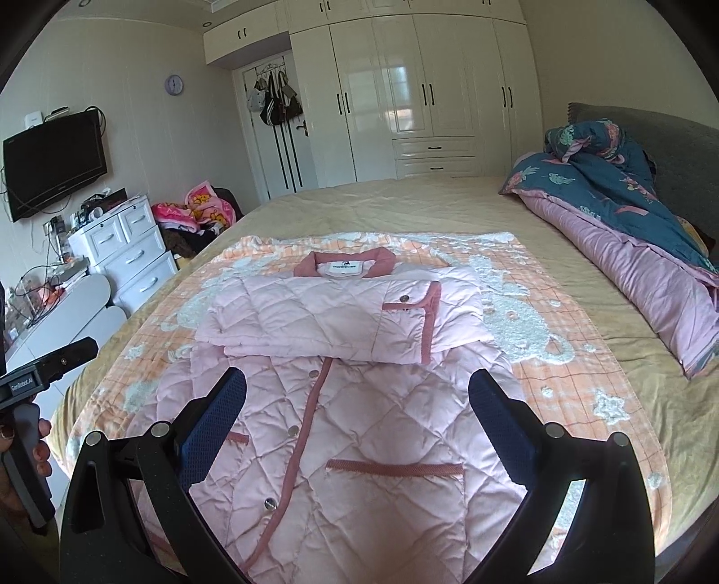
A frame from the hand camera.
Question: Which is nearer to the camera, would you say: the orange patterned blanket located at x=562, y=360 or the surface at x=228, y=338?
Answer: Should be the orange patterned blanket located at x=562, y=360.

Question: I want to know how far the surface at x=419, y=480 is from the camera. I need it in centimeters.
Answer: Roughly 22.2 cm from the viewpoint.

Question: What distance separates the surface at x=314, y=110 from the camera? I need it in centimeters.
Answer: 221.0 cm, roughly.

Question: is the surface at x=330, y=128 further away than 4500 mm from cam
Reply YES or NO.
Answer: NO

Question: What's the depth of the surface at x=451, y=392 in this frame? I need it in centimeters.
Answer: Estimated at 30.8 cm.

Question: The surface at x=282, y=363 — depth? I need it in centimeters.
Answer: The surface at x=282, y=363 sits about 40.7 cm away.

